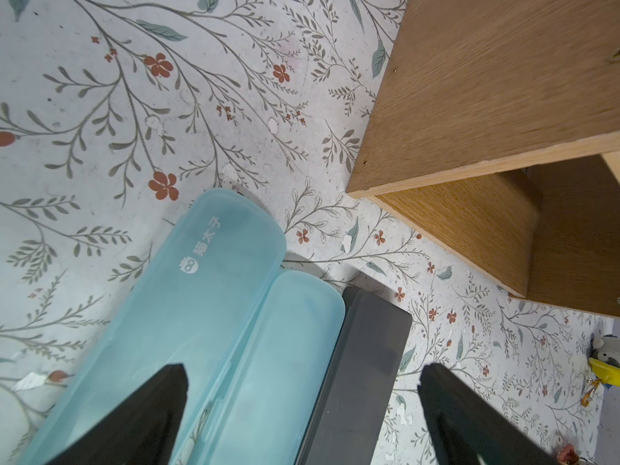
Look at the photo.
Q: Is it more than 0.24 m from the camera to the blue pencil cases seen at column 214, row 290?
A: No
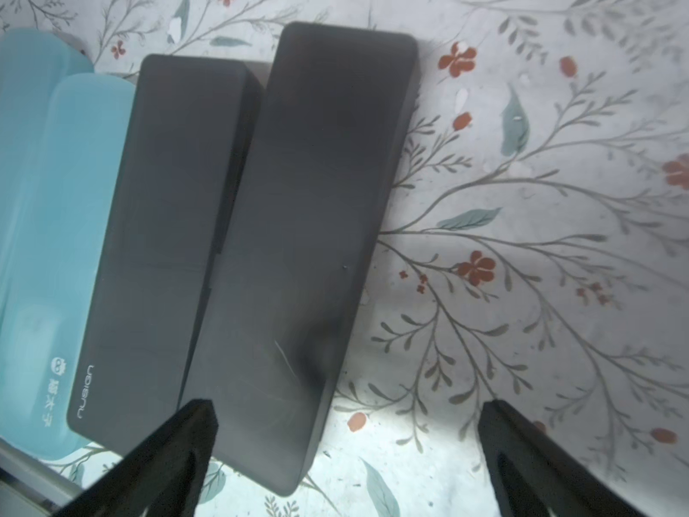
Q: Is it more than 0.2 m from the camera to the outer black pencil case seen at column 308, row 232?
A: No
